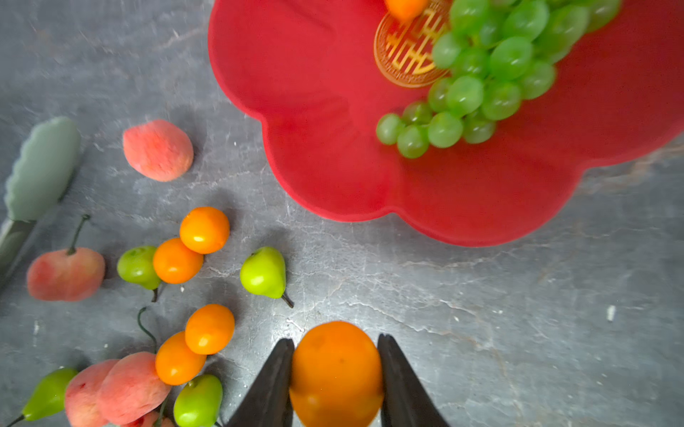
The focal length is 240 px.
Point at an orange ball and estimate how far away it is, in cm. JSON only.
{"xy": [336, 383], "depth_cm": 7.4}
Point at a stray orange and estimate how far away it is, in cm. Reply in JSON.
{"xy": [210, 328], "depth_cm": 16.7}
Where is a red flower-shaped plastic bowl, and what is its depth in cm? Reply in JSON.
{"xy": [298, 73], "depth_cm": 17.1}
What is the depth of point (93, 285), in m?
0.20
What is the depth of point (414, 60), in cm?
16.9
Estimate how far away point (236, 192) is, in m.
0.19
